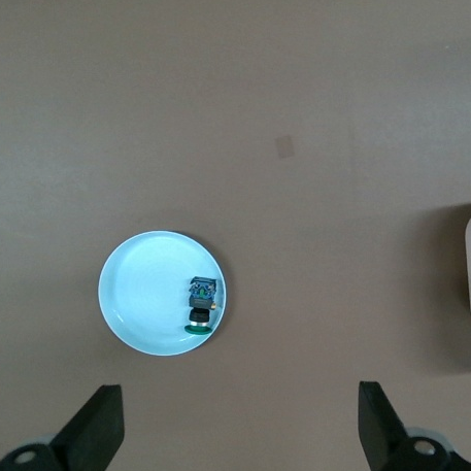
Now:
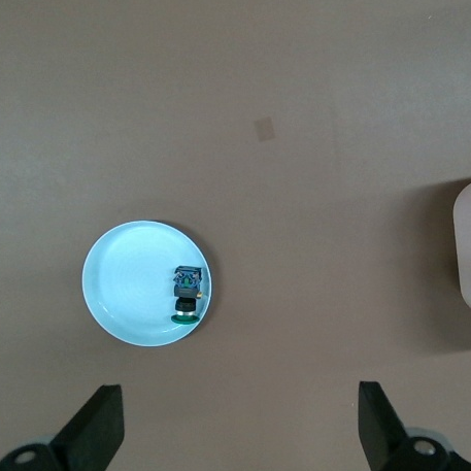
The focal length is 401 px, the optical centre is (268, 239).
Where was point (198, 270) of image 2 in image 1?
[213, 281]
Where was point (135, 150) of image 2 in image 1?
[157, 162]
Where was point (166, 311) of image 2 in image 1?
[180, 321]
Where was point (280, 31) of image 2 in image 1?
[303, 54]
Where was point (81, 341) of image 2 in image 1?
[93, 348]
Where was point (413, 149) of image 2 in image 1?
[428, 172]
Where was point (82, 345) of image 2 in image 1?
[94, 352]
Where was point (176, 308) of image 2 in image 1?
[190, 318]
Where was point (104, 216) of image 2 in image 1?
[123, 225]
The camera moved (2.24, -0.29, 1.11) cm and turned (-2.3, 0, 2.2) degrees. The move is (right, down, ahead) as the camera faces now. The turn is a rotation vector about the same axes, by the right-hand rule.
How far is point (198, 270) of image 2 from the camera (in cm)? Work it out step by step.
In image 1: (213, 281)
Lens distortion: small
With the camera's turn undone = (213, 281) rotated by (2.3, 0, -2.2) degrees = (215, 267)
Parallax in x = 215 - 198 = 17 px
Pixels from centre = 215 - 268 = -53 px
Depth = (focal length * move right - pixels from centre * move ahead) / parallax = (401 * 2.24 - (-53) * 1.11) / 17 = (898.24 - (-58.83)) / 17 = 957.07 / 17 = 56.3 cm
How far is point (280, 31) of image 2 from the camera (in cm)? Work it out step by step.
In image 1: (303, 54)
Lens distortion: small
With the camera's turn undone = (303, 54) rotated by (2.3, 0, -2.2) degrees = (296, 33)
Parallax in x = 296 - 280 = 16 px
Pixels from centre = 296 - 268 = 28 px
Depth = (focal length * move right - pixels from centre * move ahead) / parallax = (401 * 2.24 - 28 * 1.11) / 16 = (898.24 - 31.08) / 16 = 867.16 / 16 = 54.2 cm
